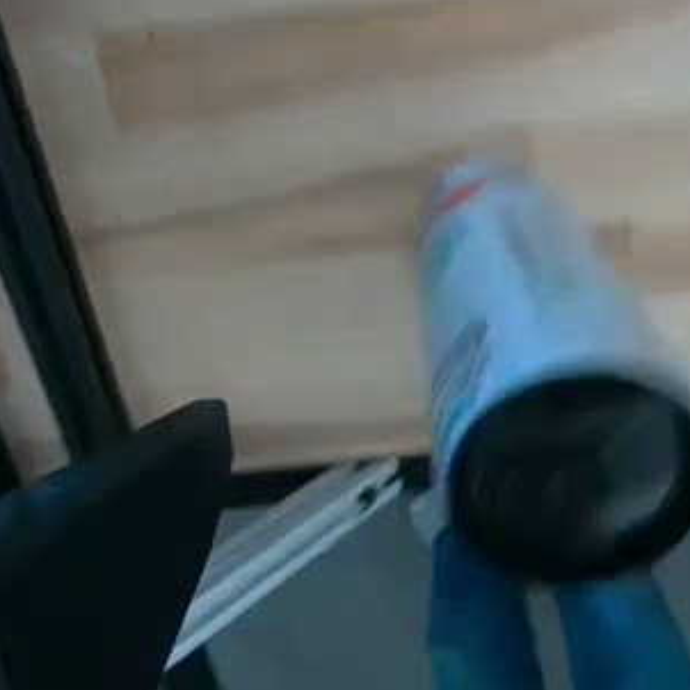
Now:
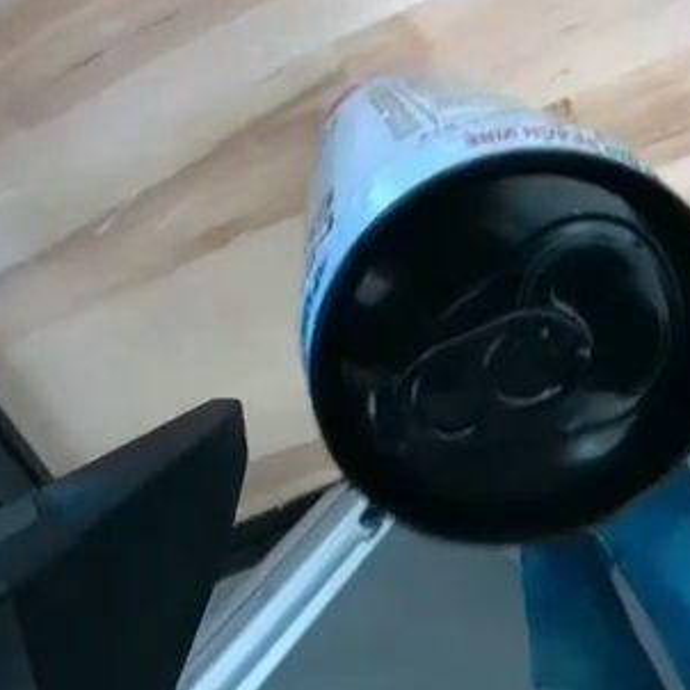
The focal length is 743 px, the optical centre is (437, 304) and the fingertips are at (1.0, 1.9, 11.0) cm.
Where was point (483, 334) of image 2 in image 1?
[554, 466]
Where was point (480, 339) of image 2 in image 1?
[552, 468]
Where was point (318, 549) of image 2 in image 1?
[320, 513]
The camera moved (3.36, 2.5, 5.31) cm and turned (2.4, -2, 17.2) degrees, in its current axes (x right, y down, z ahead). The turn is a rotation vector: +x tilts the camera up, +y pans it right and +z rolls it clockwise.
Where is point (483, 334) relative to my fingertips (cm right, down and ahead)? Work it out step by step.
In image 1: (554, 466)
Lens distortion: small
Corrected for the turn = (554, 466) rotated by (-2.4, 2, -17.2) degrees = (630, 453)
Shift in x = 630 - 483 = 147 px
Pixels from centre = 630 - 437 = 193 px
Depth = (focal length · move right - pixels from centre · move ahead) / shift = (743 · 3.36 - 193 · 5.31) / 147 = (2496.48 - 1024.83) / 147 = 1471.65 / 147 = 10.0 cm
Right of the camera = (x - centre x) · depth / focal length = (483 - 437) · 10.0 / 743 = 0.6 cm
Down from the camera = (y - centre y) · depth / focal length = (334 - 304) · 10.0 / 743 = 0.4 cm
Offset = (right, down, depth) - fingertips = (0.6, 0.4, 10.0) - (1.0, 1.9, 11.0) = (-0.4, -1.5, -1.0) cm
Would the fingertips close on that exact spot? maybe
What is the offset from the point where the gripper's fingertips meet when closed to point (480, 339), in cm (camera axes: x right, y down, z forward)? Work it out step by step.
In image 1: (552, 468)
Lens distortion: small
Corrected for the turn = (552, 468) rotated by (-2.4, 2, -17.2) degrees = (628, 456)
Shift in x = 628 - 480 = 148 px
Pixels from centre = 628 - 437 = 191 px
Depth = (focal length · move right - pixels from centre · move ahead) / shift = (743 · 3.36 - 191 · 5.31) / 148 = (2496.48 - 1014.21) / 148 = 1482.27 / 148 = 10.0 cm
Right of the camera = (x - centre x) · depth / focal length = (480 - 437) · 10.0 / 743 = 0.6 cm
Down from the camera = (y - centre y) · depth / focal length = (339 - 304) · 10.0 / 743 = 0.5 cm
Offset = (right, down, depth) - fingertips = (0.6, 0.5, 10.0) - (1.0, 1.9, 11.0) = (-0.4, -1.4, -1.0) cm
Would the fingertips close on that exact spot? maybe
